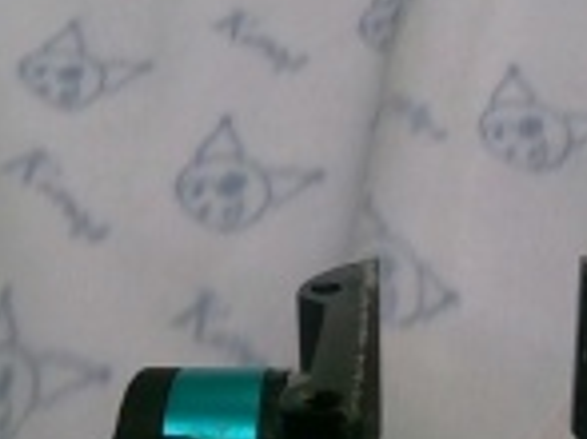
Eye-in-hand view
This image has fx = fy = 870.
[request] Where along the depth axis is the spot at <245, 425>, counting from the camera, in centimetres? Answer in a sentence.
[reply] Relative to the camera, the spot at <245, 425> sits at a depth of 7.9 cm.
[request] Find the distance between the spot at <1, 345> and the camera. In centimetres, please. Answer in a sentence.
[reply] The spot at <1, 345> appears at a camera distance of 16.9 cm.
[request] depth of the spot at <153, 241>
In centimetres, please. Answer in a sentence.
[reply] The distance between the lens and the spot at <153, 241> is 18.0 cm.
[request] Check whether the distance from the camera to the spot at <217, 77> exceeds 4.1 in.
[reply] Yep.
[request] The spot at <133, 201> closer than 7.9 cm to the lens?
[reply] Nope.
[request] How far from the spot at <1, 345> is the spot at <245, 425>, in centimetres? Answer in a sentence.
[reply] The spot at <245, 425> and the spot at <1, 345> sit about 10.3 cm from each other.
